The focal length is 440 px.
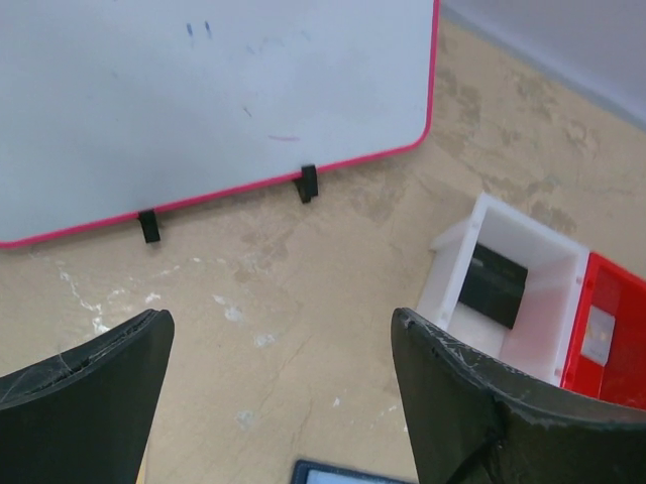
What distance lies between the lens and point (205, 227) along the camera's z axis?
40.6cm

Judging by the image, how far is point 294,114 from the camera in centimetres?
37.9

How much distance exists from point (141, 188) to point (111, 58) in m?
0.102

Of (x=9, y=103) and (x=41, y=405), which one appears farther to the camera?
(x=9, y=103)

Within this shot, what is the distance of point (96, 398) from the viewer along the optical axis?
91 millimetres

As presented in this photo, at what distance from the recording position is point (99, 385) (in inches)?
3.61

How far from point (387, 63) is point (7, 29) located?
289mm

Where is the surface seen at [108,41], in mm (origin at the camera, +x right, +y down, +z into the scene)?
(-152, -141, 298)

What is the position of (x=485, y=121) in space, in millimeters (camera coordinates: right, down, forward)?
(193, -144, 528)

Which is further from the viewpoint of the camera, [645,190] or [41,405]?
[645,190]

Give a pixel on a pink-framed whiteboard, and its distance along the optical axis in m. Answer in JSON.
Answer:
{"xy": [150, 101], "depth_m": 0.328}

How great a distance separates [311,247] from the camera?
0.429m

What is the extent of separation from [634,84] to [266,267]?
1.755ft

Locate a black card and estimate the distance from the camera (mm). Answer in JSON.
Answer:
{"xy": [494, 285], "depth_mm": 454}

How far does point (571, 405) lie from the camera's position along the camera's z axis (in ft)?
0.229

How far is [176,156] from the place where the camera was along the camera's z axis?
1.169 feet

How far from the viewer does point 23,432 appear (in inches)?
2.60

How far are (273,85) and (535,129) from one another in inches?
13.97

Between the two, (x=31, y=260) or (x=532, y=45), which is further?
(x=532, y=45)
